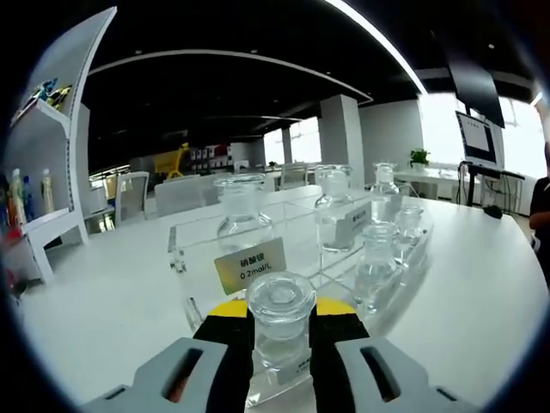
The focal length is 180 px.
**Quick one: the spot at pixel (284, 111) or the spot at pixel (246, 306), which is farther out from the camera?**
The spot at pixel (284, 111).

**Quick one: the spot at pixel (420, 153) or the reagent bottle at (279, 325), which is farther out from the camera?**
The spot at pixel (420, 153).

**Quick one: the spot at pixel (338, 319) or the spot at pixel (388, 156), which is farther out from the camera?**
The spot at pixel (388, 156).

